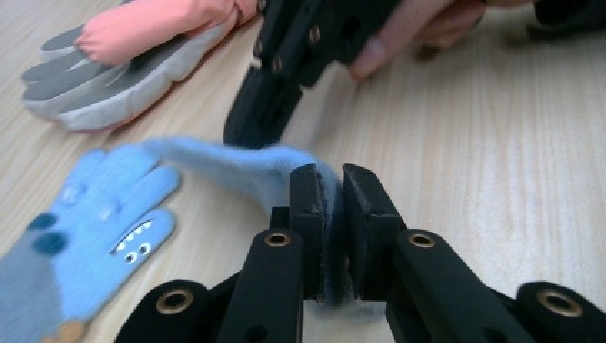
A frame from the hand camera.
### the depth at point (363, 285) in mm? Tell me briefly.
About 74 mm from the camera.

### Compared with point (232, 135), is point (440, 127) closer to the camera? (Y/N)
N.

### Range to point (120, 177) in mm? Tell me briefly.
Point (120, 177) sits about 178 mm away.

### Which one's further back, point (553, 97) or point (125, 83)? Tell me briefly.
That's point (125, 83).

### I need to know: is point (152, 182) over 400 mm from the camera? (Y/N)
N.

